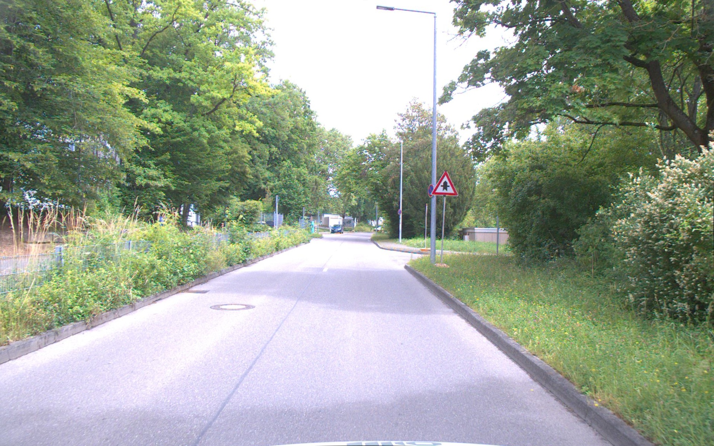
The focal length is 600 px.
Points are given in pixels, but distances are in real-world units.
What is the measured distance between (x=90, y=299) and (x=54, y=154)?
13.8 metres

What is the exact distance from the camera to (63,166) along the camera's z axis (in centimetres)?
2151

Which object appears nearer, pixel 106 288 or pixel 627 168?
pixel 106 288

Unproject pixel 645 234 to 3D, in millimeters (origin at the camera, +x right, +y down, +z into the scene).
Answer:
(3872, 196, 8244)

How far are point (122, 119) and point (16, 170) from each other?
3783 mm

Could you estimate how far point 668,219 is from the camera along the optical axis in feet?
25.9

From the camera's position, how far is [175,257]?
41.0ft

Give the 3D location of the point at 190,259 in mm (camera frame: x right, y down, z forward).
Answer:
(-3945, 884, 13775)

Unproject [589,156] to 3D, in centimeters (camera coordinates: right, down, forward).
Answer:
(730, -192, 1933)

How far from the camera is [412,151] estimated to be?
185 ft

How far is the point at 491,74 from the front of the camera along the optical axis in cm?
1263

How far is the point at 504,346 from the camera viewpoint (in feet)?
24.9

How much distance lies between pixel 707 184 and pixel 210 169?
3109 centimetres

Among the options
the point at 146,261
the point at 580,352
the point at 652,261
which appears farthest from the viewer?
the point at 146,261

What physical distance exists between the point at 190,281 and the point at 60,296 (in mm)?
5549

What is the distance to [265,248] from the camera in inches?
988

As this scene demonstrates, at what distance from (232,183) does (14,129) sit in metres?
24.5

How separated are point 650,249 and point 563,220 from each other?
28.7ft

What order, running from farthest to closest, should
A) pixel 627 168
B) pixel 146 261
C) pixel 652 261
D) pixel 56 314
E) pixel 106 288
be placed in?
pixel 627 168, pixel 146 261, pixel 106 288, pixel 652 261, pixel 56 314

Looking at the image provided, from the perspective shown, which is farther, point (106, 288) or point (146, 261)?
point (146, 261)

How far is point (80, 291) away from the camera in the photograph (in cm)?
834

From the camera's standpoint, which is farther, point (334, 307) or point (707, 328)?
point (334, 307)

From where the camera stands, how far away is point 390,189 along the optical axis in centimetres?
5984
